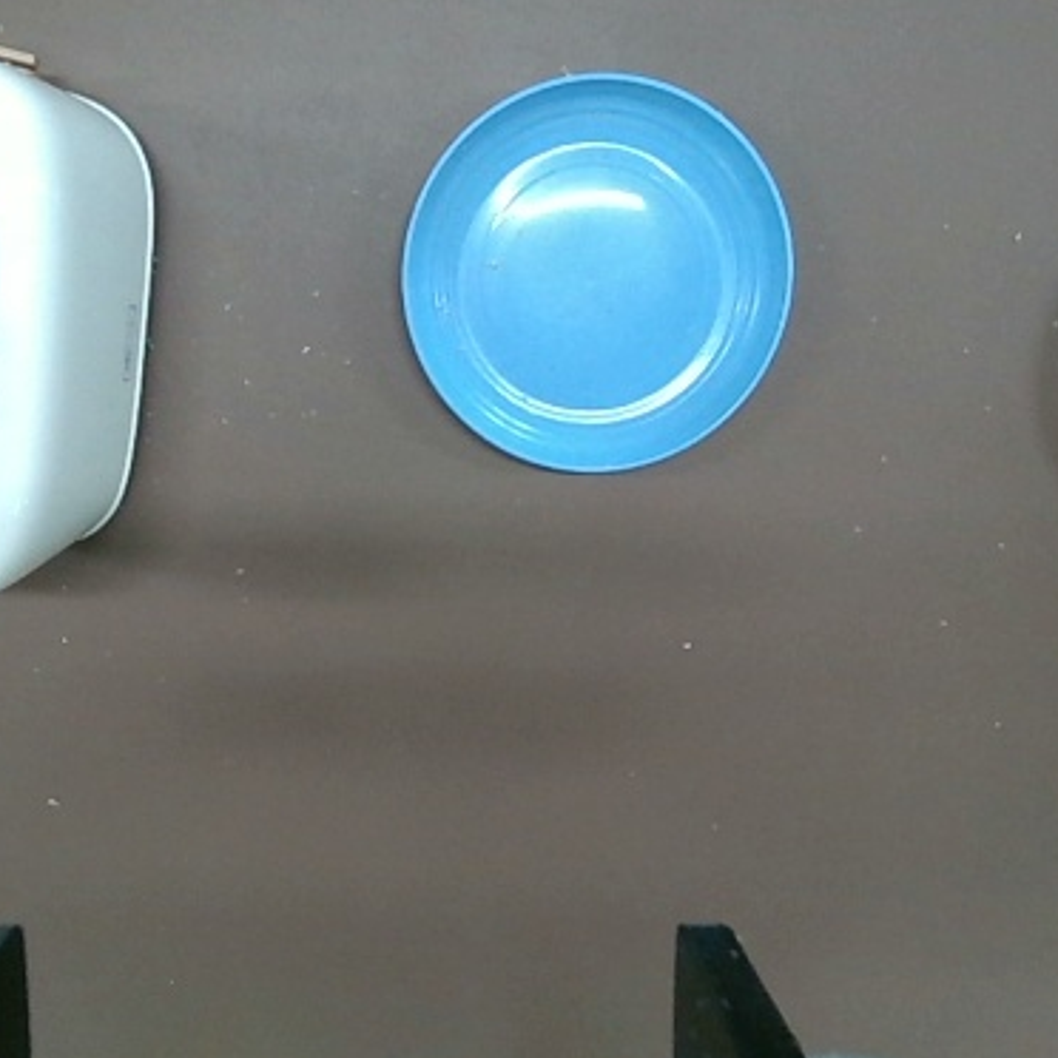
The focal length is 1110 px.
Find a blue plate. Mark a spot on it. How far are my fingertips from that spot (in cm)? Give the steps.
Where the fingertips would meet: pixel (356, 949), depth ~ 16.4 cm
Blue plate: pixel (601, 251), depth ~ 57.2 cm
Forward = object depth - fingertip depth = 57.2 - 16.4 = 40.8 cm
Right of the fingertips ~ 10.2 cm
Down from the fingertips ~ -20.8 cm
Total distance = sqrt(forward**2 + right**2 + down**2) = sqrt(40.8**2 + 10.2**2 + (-20.8)**2) = 46.9 cm
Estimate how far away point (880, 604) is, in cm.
62.5
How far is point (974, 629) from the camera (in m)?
0.629
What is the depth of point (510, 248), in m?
0.571
